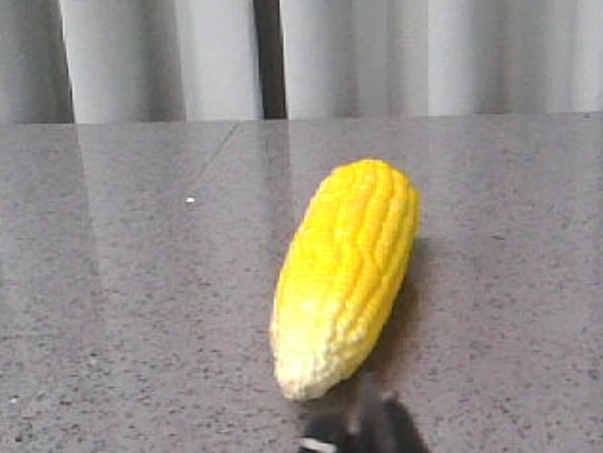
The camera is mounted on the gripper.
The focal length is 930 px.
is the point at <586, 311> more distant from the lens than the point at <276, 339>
Yes.
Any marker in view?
No.
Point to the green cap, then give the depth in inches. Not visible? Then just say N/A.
N/A
